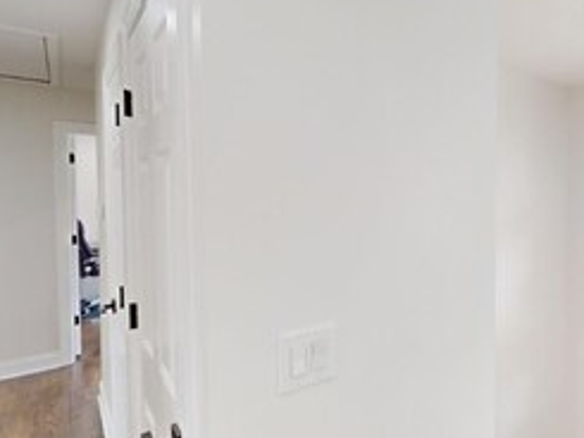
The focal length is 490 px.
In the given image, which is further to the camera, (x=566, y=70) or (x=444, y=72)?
(x=566, y=70)

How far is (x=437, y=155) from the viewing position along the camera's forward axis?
3.83 ft

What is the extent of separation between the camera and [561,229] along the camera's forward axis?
3.34 metres

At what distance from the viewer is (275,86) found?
98cm

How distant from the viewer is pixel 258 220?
98 centimetres

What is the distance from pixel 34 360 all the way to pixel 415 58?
463 cm

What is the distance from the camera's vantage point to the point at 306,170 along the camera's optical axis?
1012mm

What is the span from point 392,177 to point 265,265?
0.35 metres

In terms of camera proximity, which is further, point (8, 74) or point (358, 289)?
point (8, 74)

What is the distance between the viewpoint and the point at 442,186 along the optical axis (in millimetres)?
1179

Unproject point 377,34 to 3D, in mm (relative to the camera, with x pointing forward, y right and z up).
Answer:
(1076, 208, 418)

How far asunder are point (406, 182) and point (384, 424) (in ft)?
1.88

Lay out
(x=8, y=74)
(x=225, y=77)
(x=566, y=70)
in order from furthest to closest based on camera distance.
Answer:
(x=8, y=74) > (x=566, y=70) > (x=225, y=77)

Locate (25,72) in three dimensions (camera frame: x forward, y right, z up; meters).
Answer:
(4.34, -1.81, 1.11)

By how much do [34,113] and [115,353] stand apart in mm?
2607

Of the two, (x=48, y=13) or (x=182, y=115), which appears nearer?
(x=182, y=115)

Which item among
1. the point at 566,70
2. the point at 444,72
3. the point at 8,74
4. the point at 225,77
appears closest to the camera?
the point at 225,77

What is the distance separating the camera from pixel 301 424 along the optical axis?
3.42 feet

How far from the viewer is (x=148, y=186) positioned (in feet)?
5.49

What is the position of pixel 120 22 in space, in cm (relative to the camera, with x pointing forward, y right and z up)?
(208, -58, 75)

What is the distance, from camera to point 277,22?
973 mm

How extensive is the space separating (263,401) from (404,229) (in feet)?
1.53

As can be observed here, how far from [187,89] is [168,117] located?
10.8 inches
